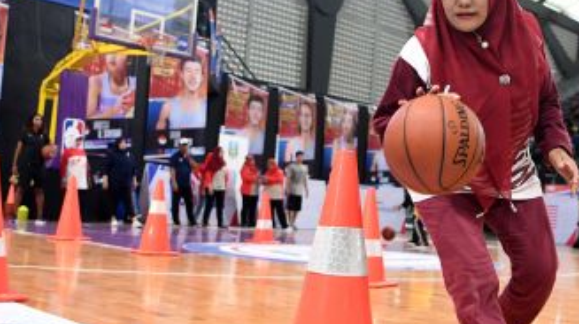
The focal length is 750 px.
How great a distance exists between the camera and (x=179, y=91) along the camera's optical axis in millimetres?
15441

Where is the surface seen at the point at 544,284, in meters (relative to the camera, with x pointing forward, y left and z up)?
(2.44, -0.85, -0.41)

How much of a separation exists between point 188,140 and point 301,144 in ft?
15.0

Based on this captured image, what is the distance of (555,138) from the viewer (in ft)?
8.35

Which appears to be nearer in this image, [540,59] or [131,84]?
[540,59]

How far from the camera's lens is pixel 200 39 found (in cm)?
1574

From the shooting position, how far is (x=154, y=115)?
1516 cm

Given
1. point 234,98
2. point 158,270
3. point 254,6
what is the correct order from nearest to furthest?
point 158,270 < point 234,98 < point 254,6

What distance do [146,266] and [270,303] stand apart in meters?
2.07

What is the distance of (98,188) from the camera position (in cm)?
1474

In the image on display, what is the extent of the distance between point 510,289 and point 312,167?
53.8 feet

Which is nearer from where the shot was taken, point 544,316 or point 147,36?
point 544,316

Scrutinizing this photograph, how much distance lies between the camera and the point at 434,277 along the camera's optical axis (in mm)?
6908

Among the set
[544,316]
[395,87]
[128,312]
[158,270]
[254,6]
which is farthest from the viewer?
[254,6]

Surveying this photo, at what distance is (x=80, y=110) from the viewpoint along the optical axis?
46.9 ft

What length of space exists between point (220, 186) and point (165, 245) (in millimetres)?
7131

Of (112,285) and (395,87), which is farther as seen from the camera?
(112,285)

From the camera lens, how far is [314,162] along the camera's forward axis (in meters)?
19.0

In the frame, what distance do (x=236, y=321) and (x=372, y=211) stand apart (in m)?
2.34

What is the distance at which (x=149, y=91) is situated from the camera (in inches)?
595

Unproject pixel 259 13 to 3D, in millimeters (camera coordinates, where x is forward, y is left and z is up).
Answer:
(20178, 758, 3901)

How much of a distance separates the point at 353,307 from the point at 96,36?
1180 cm

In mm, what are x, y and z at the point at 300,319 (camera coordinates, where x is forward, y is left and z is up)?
(2123, -31, -445)
